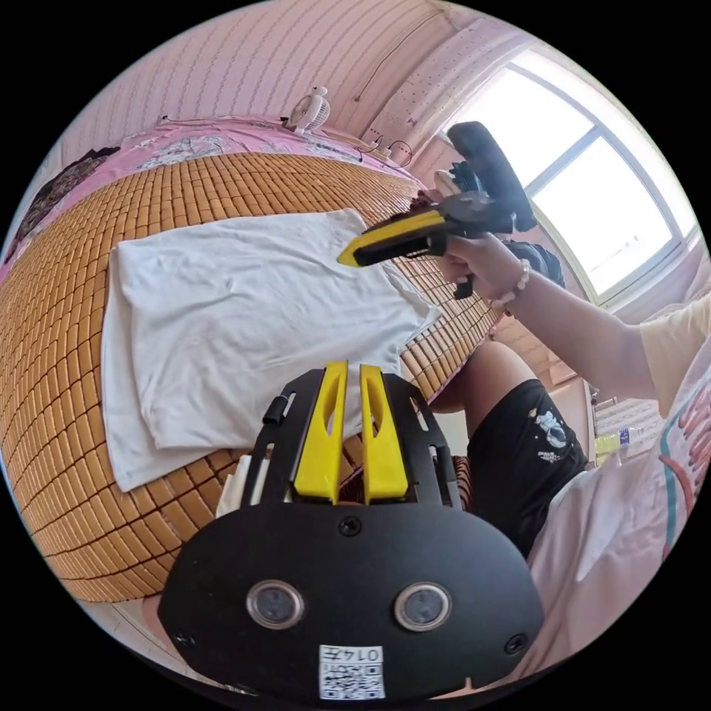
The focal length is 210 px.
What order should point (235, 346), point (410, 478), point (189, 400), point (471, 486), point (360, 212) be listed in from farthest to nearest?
point (360, 212)
point (471, 486)
point (235, 346)
point (189, 400)
point (410, 478)

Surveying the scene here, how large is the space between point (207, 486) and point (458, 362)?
0.578 meters

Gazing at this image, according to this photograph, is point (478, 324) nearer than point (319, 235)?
No

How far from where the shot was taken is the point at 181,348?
0.236 m

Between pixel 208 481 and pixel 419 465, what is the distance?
10.63 inches

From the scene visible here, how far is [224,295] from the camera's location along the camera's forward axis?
0.293m

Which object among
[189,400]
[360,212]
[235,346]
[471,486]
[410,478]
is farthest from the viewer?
[360,212]

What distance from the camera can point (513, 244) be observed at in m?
0.757

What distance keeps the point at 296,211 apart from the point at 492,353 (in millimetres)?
716

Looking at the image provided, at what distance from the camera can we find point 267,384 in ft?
0.916

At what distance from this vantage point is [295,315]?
34.2 cm

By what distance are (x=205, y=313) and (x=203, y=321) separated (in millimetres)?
14

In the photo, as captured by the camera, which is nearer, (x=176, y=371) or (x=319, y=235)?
(x=176, y=371)

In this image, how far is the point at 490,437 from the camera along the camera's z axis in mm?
430

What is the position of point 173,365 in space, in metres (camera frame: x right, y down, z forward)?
(-0.258, 0.003, 0.223)

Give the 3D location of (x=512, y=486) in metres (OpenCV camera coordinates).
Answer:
(0.323, 0.257, 0.317)

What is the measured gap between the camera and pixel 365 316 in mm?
413

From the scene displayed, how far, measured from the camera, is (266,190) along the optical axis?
0.454m

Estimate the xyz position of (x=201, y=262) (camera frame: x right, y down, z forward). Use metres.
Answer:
(-0.291, -0.187, 0.293)

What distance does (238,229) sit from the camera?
1.177 feet

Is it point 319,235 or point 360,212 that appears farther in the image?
point 360,212

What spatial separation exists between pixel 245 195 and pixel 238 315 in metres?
0.422

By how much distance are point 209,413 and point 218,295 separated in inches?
7.58
